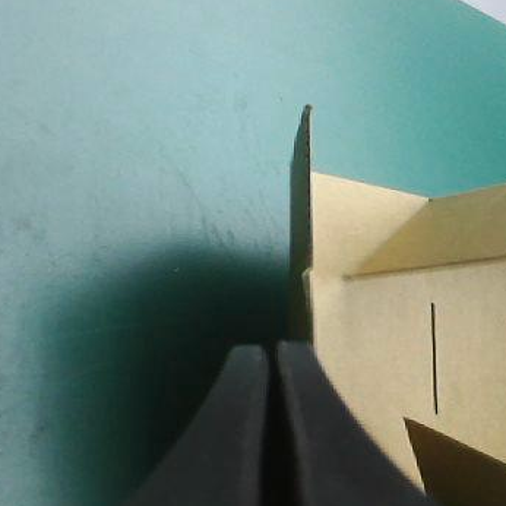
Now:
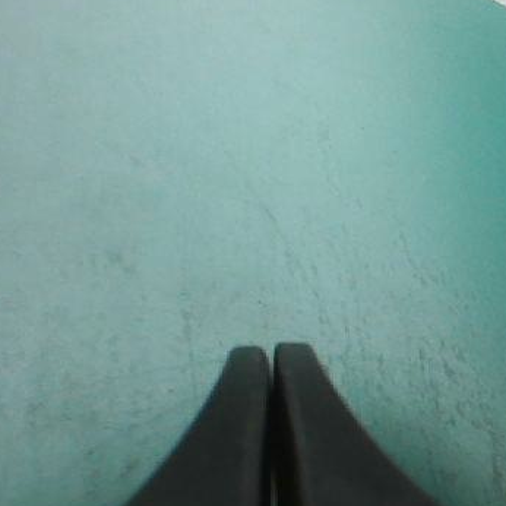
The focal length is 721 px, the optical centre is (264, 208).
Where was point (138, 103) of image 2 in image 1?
[47, 70]
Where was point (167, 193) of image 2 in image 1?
[78, 161]
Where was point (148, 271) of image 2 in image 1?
[59, 237]
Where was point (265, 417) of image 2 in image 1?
on the gripper
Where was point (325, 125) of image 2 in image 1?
[242, 94]
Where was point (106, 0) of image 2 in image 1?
out of view
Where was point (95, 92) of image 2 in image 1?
[1, 59]
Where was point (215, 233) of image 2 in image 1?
[129, 200]
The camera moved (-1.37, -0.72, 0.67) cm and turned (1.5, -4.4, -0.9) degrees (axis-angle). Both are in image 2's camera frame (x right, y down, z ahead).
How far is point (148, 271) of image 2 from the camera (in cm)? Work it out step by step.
Match in image 1: (59, 237)
Lens distortion: small
With the camera's turn undone = (59, 237) rotated by (-1.5, 4.4, 0.9) degrees = (117, 252)
Shift in x = 117 − 148 = -31 px
Pixels from centre = 117 − 264 = -147 px
Depth = (focal length × move right − pixels from centre × move ahead) / shift = (721 × (-1.37) − (-147) × 0.67) / (-31) = (-987.77 − (-98.49)) / (-31) = -889.28 / (-31) = 28.7 cm
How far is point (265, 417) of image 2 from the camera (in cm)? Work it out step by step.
Match in image 1: it moves with the camera, so can't triangulate
Depth by eye ≈ 9.4 cm
